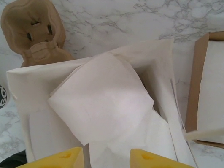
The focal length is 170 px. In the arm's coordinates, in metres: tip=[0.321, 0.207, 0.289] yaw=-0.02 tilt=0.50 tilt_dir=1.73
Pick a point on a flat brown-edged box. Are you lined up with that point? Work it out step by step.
Flat brown-edged box: pixel (213, 82)
Going straight down, the gripper lands at: (119, 116)
Error right in the image: about 0.196 m
Error up in the image: about 0.073 m
Image right, in the arm's axes = (cos(yaw), sin(yaw)) = (cos(-0.02), sin(-0.02)) = (1.000, -0.020)
Image up, in the arm's axes = (-sin(yaw), cos(yaw)) = (0.020, 1.000)
Move = error right * image right + error up * image up = 0.196 * (1.000, -0.020) + 0.073 * (0.020, 1.000) = (0.197, 0.069) m
Goal = tip + move = (0.321, 0.207) + (0.197, 0.069) = (0.518, 0.276) m
Length of the move = sqrt(0.197^2 + 0.069^2) = 0.209 m
Lined up (within 0.02 m)? 0.209 >= 0.02, so no
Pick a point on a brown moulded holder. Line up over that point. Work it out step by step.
Brown moulded holder: pixel (33, 29)
Going straight down, the gripper lands at: (119, 116)
Error right in the image: about -0.180 m
Error up in the image: about 0.183 m
Image right, in the arm's axes = (cos(yaw), sin(yaw)) = (cos(-0.02), sin(-0.02)) = (1.000, -0.020)
Image up, in the arm's axes = (-sin(yaw), cos(yaw)) = (0.020, 1.000)
Move = error right * image right + error up * image up = -0.180 * (1.000, -0.020) + 0.183 * (0.020, 1.000) = (-0.176, 0.187) m
Goal = tip + move = (0.321, 0.207) + (-0.176, 0.187) = (0.145, 0.394) m
Length of the move = sqrt((-0.176)^2 + 0.187^2) = 0.257 m
Already lined up (within 0.02 m)? 0.257 >= 0.02, so no
